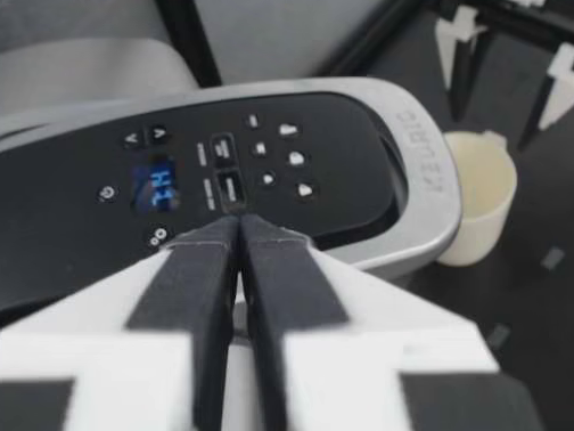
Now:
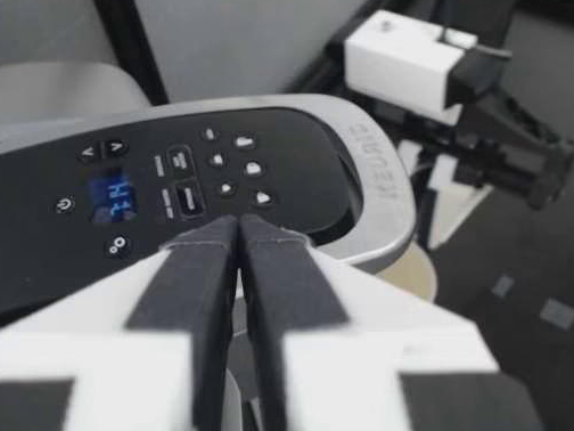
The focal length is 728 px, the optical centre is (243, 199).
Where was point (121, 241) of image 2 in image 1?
[162, 232]
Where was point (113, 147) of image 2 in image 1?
[156, 134]
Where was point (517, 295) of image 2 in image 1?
[569, 270]
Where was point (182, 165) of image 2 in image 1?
[225, 154]
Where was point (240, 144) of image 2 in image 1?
[284, 132]
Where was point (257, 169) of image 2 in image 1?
[301, 159]
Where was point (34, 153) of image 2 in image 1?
[79, 137]
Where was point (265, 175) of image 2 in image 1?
[309, 165]
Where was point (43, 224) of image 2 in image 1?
[87, 211]
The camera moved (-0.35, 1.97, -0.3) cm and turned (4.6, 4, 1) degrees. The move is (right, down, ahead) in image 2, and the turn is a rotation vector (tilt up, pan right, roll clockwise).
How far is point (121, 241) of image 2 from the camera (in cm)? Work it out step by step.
Match in image 1: (162, 232)
Lens distortion: small
Without the rotation = (162, 232) rotated by (-4.6, -4, -1) degrees = (110, 293)
Parallax in y = 293 - 241 = 52 px
Pixels from centre = 293 - 199 = 94 px
Depth = (focal length * move down - pixels from centre * move ahead) / parallax = (728 * 1.97 - 94 * (-0.3)) / 52 = (1434.16 - (-28.2)) / 52 = 1462.36 / 52 = 28.1 cm
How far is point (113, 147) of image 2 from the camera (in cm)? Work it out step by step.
Match in image 1: (156, 134)
Lens distortion: small
Without the rotation = (156, 134) rotated by (-4.6, -4, -1) degrees = (104, 194)
Parallax in y = 194 - 147 = 47 px
Pixels from centre = 194 - 199 = -5 px
Depth = (focal length * move down - pixels from centre * move ahead) / parallax = (728 * 1.97 - (-5) * (-0.3)) / 47 = (1434.16 - 1.5) / 47 = 1432.66 / 47 = 30.5 cm
